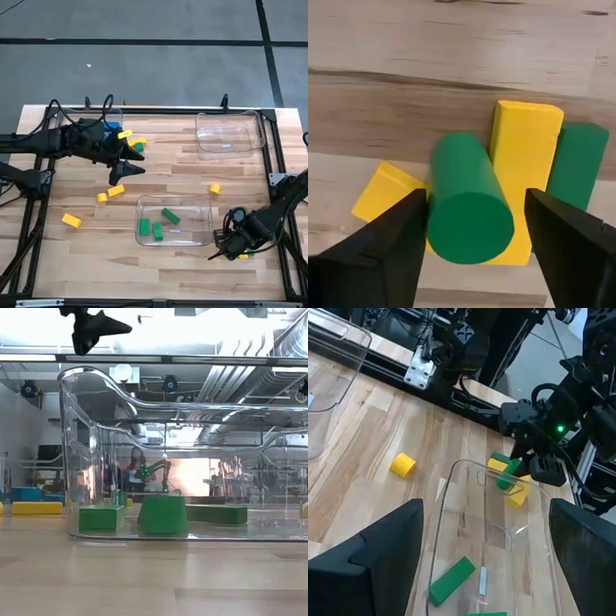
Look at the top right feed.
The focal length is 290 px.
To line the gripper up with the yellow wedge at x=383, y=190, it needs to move 0.046 metres to the left.
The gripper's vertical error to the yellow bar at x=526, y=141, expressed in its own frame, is 0.014 metres up.
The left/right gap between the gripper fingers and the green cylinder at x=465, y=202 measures 0.007 metres to the left.
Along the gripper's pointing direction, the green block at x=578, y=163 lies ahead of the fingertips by 0.030 metres.
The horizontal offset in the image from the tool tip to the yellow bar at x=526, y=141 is 0.022 metres to the right.
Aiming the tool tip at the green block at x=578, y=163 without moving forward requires 0.049 metres to the right and 0.002 metres up.
